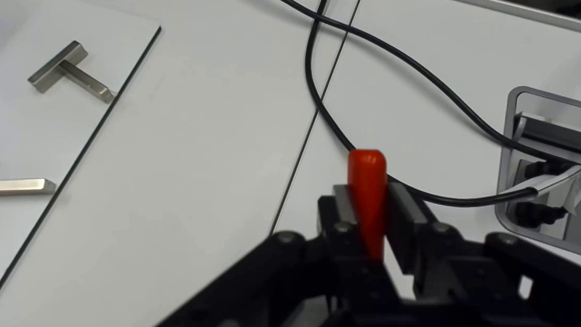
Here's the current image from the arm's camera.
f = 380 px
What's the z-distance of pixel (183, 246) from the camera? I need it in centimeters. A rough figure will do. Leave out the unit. 32
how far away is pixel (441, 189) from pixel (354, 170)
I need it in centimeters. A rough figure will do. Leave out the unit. 20
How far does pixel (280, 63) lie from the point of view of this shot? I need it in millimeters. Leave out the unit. 403
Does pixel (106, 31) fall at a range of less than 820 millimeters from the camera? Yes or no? yes
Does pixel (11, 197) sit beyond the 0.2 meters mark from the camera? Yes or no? yes
